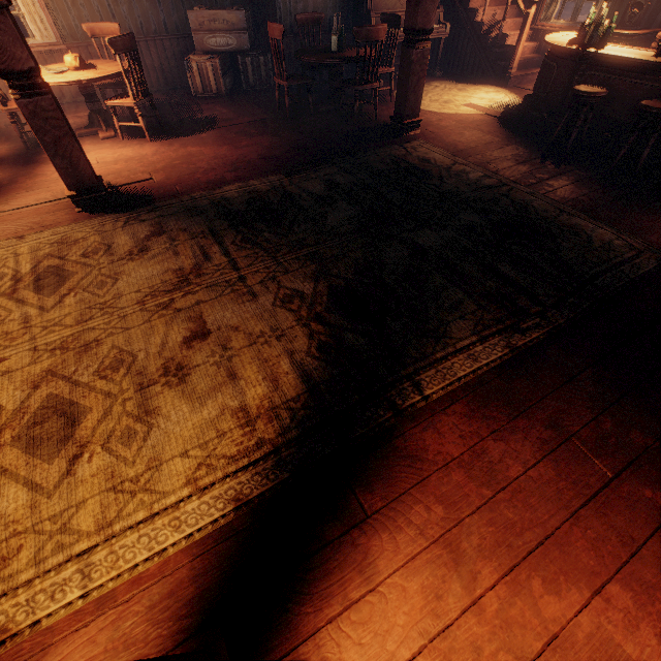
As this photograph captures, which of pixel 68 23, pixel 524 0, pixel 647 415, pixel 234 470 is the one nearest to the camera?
pixel 234 470

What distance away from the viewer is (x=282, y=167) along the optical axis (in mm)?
4387

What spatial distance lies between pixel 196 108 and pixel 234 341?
6.05 metres

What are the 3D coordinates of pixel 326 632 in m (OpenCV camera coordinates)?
(-0.01, 1.22, 1.34)

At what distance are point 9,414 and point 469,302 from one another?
10.3ft

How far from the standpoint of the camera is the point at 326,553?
1.52 meters

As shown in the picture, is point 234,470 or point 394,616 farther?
point 234,470

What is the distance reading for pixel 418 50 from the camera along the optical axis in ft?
14.5

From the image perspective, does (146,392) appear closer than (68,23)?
Yes

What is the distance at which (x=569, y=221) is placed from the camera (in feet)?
10.9

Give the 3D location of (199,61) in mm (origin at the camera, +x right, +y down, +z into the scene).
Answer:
(-2495, -5139, 6312)

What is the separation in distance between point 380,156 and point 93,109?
14.8 feet

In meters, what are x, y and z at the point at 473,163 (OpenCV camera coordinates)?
(1.89, -2.20, 4.37)

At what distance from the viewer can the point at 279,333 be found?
237 centimetres

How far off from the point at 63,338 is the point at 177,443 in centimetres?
132

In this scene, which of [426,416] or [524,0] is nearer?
[426,416]

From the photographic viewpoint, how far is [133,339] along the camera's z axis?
236 cm

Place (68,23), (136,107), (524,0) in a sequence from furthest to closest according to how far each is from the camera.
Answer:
(524,0)
(68,23)
(136,107)

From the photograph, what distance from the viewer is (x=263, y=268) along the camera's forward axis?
2.88m

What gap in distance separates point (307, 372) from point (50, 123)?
137 inches

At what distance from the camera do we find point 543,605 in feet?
4.55

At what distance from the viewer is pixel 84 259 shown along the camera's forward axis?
3.01m

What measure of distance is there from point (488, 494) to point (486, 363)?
84 centimetres
